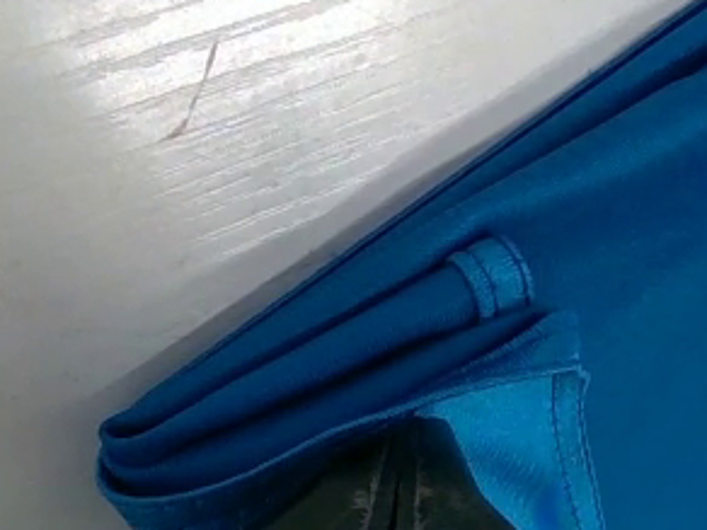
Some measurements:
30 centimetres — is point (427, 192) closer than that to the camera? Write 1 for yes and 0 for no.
1
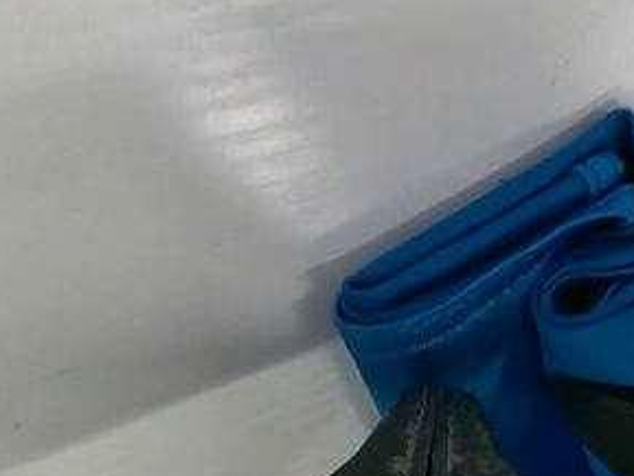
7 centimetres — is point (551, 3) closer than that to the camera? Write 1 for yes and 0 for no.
0
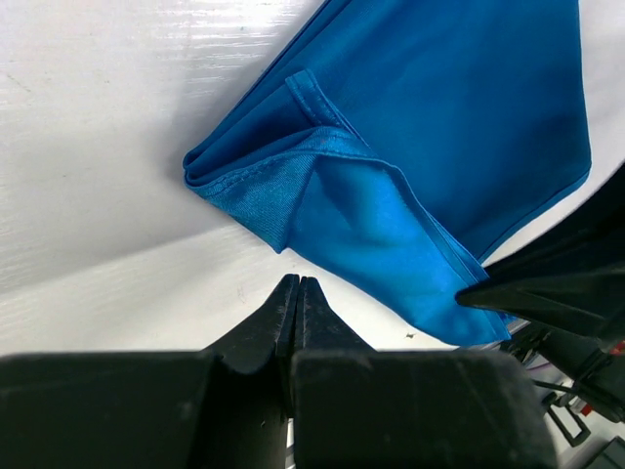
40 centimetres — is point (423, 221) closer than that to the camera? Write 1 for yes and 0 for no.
1
